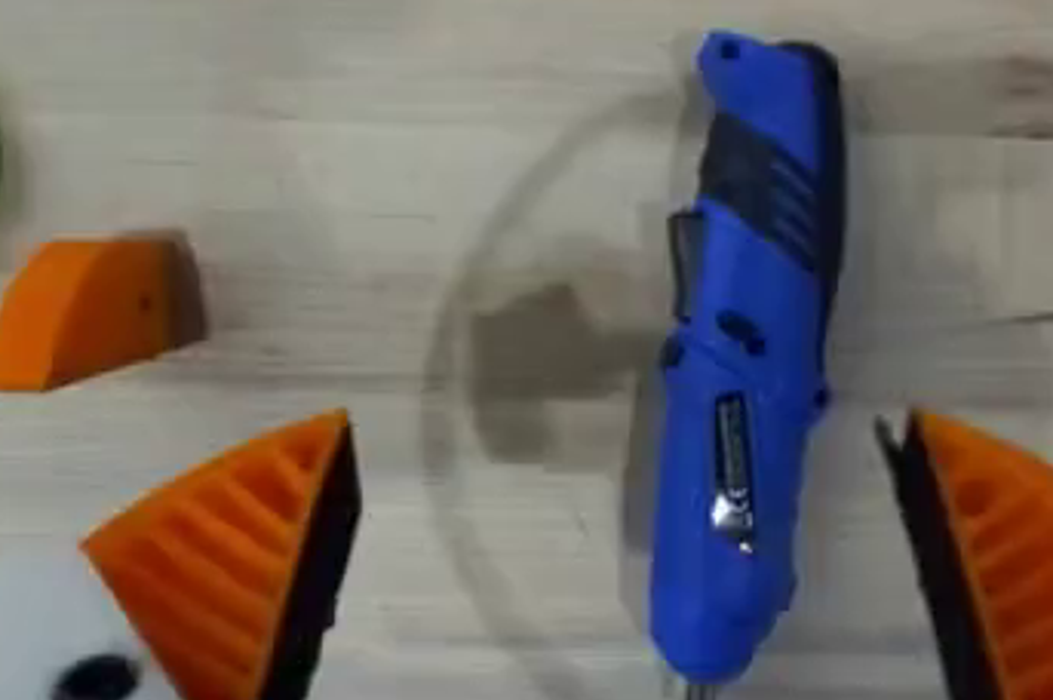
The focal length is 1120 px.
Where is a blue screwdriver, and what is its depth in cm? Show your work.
Pixel: (759, 231)
Edge pixels: (663, 380), (828, 397)
Span in the image = sqrt((828 - 663)^2 + (397 - 380)^2) = 166 px
Actual span: about 5.3 cm
Depth = focal length * actual span / span in the image = 1120 * 5.3 / 166 = 35.8 cm
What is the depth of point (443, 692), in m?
0.400
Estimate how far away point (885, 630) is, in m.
0.396
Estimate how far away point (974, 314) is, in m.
0.380
